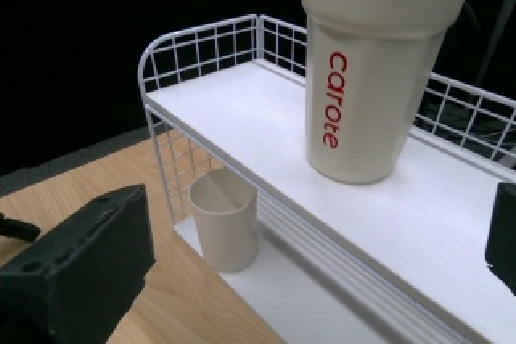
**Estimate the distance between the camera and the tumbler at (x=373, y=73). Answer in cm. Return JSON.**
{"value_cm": 19.1}

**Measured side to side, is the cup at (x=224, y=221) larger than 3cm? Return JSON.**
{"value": true}

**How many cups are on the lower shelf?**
There is one cup on the lower shelf.

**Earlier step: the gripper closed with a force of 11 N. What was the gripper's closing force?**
11 N

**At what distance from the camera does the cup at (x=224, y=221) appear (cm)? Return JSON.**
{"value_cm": 34.2}

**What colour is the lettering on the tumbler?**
The lettering is red.

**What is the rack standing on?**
It is standing on a light wood-look table.

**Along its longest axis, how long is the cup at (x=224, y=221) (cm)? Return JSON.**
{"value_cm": 11.5}

